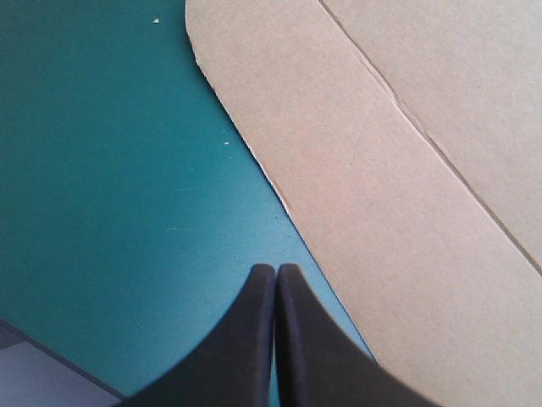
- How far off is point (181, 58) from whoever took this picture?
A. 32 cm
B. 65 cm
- A. 32 cm
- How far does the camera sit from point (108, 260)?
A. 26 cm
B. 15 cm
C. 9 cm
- A. 26 cm
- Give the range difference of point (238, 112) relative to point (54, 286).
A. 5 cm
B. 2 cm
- A. 5 cm
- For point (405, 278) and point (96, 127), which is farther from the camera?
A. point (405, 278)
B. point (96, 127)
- B. point (96, 127)
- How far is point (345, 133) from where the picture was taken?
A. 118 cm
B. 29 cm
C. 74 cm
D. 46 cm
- B. 29 cm
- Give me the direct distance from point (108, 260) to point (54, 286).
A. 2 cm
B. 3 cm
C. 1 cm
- B. 3 cm
